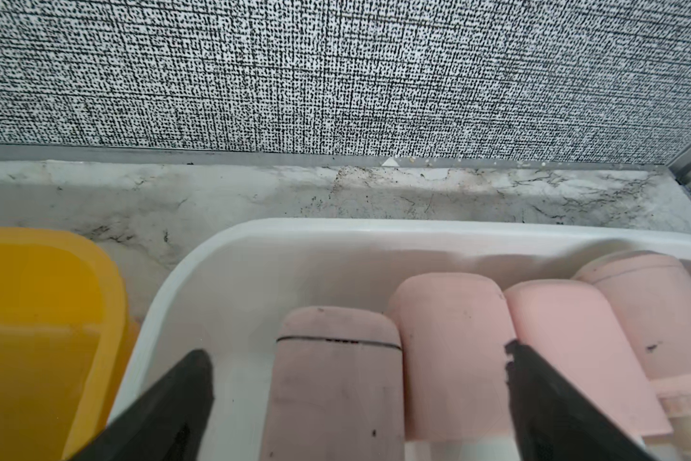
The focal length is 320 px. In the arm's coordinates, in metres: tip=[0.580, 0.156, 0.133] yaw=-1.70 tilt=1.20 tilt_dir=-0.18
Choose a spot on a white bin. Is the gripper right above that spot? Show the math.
White bin: at (220, 252)
Going straight down, the gripper lands at: (348, 394)
Error right in the picture ~ -0.064 m
Error up in the picture ~ 0.055 m
Picture right, in the arm's axes = (cos(yaw), sin(yaw)) = (cos(-1.70), sin(-1.70)) = (-0.129, -0.992)
Picture up, in the arm's axes = (-sin(yaw), cos(yaw)) = (0.992, -0.129)
Move = error right * picture right + error up * picture up = -0.064 * (-0.129, -0.992) + 0.055 * (0.992, -0.129) = (0.063, 0.056) m
Target = tip + move = (0.580, 0.156) + (0.063, 0.056) = (0.643, 0.212) m
Length of the move = sqrt(0.063**2 + 0.056**2) = 0.084 m
Lined up (within 0.02 m)? 0.084 >= 0.02, so no
